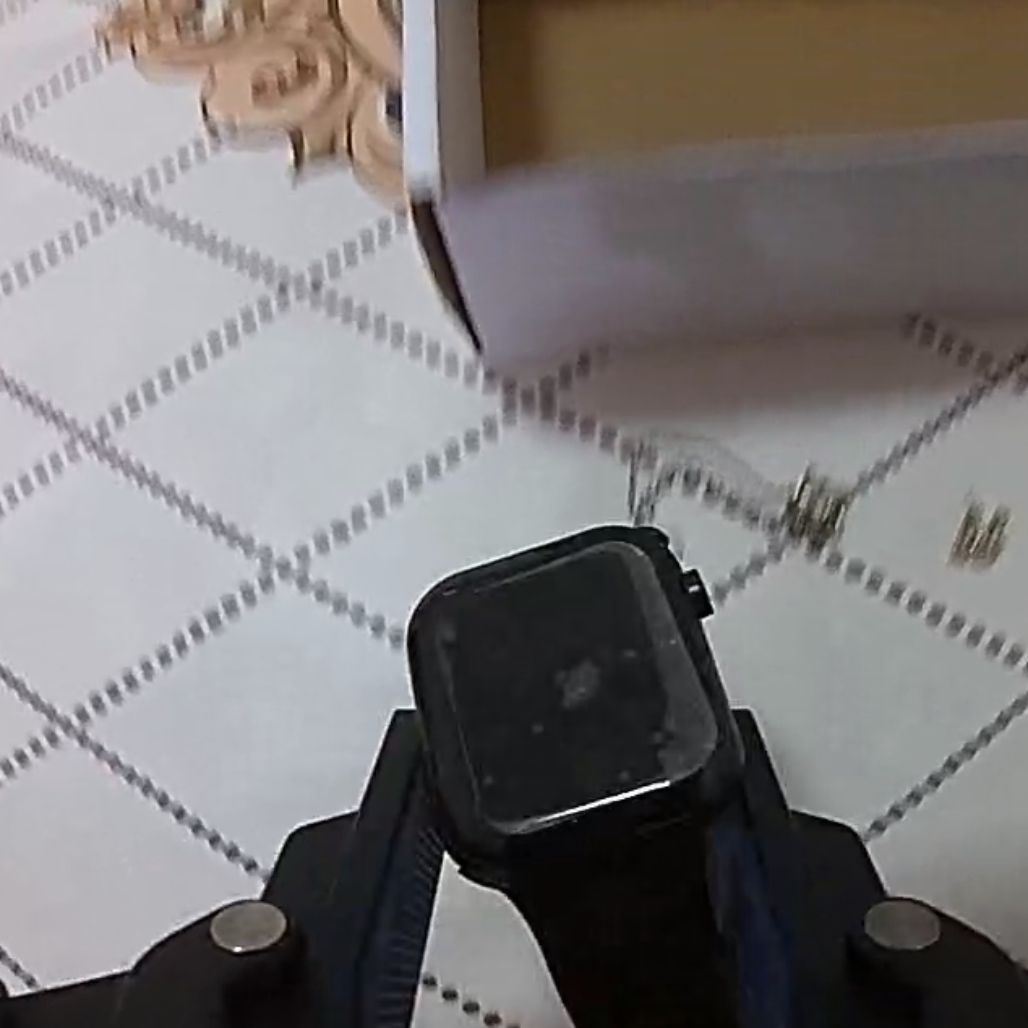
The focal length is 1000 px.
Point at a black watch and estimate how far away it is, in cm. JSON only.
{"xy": [581, 740], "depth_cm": 10.1}
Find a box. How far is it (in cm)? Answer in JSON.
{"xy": [753, 52], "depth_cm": 23.7}
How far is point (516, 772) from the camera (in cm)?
10.0
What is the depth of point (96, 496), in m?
0.214
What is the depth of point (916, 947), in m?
0.073
